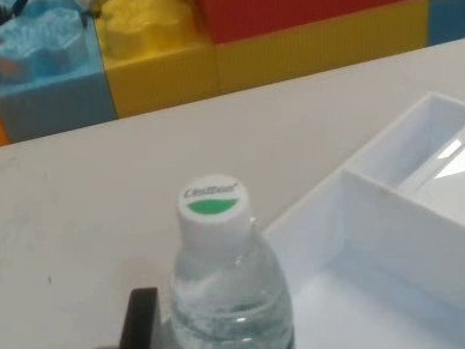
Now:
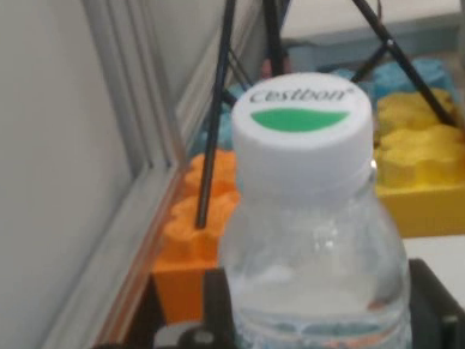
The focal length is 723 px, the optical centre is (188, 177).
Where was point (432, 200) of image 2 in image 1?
[162, 68]
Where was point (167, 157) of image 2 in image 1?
out of view
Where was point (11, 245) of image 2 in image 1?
out of view
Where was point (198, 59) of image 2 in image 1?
out of view
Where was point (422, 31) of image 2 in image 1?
out of view
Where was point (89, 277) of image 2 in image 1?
out of view
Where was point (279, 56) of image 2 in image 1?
out of view
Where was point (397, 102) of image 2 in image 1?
out of view
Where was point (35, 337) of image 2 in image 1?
out of view
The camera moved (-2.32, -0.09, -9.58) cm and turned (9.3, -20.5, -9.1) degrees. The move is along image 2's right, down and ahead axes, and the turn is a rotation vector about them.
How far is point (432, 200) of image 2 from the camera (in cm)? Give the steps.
Same point in image 1: (162, 68)
Lens distortion: small
With the camera's turn undone = (162, 68) rotated by (-9.3, 20.5, 9.1) degrees = (437, 203)
Shift in x = 437 - 432 = 5 px, too small to triangulate
Estimated depth ≈ 99.1 cm
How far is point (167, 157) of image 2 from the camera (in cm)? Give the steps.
Same point in image 1: out of view, so can't triangulate
Estimated depth ≈ 111.5 cm
